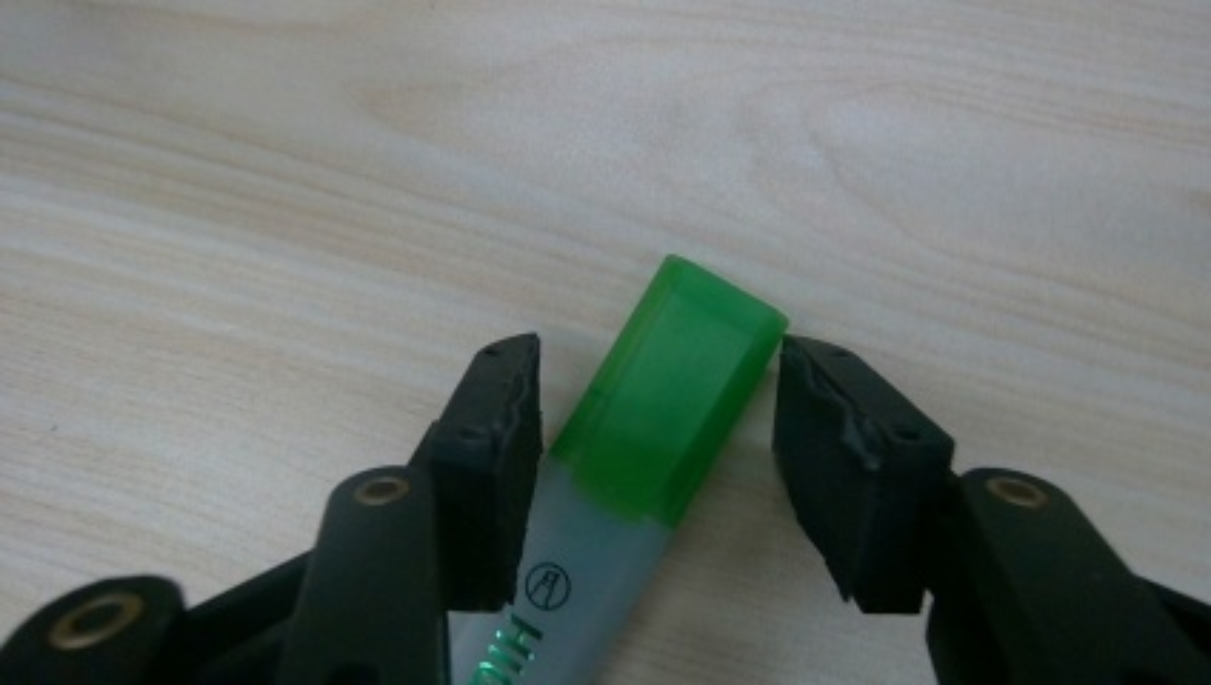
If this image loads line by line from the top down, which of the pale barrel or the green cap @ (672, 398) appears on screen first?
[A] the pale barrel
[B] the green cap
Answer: B
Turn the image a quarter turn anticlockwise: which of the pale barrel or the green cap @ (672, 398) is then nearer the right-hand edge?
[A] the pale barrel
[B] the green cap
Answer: A
